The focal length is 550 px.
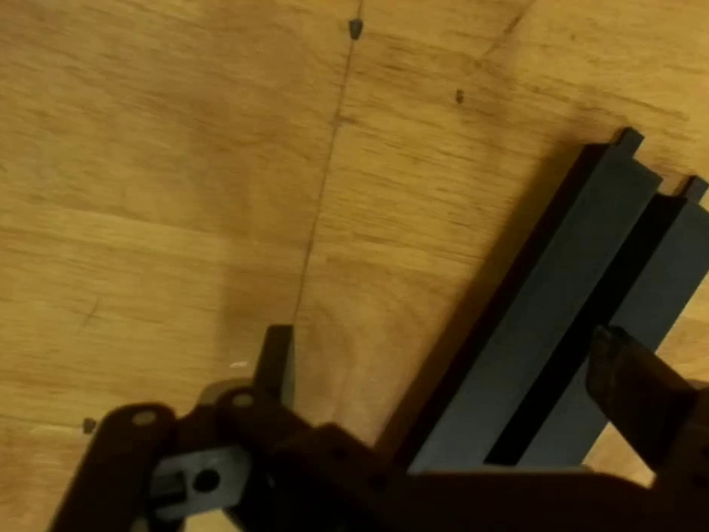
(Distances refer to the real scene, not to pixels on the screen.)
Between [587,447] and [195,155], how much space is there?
0.183 m

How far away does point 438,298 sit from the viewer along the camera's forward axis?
0.681 feet

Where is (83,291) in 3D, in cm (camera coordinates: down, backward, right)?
(0.9, -18.2, -9.1)

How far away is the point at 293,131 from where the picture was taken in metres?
0.184

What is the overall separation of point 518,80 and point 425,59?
0.114 feet

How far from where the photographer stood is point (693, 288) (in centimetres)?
21.3

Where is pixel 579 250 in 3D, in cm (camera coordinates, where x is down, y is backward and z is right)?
(-0.6, -20.0, 8.0)

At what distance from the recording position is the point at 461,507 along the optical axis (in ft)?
0.260

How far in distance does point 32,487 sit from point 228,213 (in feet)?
0.396

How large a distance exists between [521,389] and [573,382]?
21 mm

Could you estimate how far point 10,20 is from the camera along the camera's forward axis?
0.162 meters

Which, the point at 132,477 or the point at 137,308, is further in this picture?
the point at 137,308

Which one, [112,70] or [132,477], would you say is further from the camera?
[112,70]

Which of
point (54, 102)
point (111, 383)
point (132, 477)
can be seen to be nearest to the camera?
point (132, 477)

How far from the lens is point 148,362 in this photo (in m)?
0.191

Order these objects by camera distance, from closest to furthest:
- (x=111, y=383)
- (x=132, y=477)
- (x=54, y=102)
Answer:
(x=132, y=477) → (x=54, y=102) → (x=111, y=383)

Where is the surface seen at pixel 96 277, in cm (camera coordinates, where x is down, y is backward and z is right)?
(0.4, -18.2, -8.6)

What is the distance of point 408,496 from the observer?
0.080 m

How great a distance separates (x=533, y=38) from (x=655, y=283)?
0.100 m

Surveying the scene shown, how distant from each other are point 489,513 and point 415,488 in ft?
0.037

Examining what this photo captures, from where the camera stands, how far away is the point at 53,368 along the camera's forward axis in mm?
186

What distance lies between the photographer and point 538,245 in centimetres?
20.2

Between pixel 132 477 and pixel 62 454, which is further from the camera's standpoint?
pixel 62 454
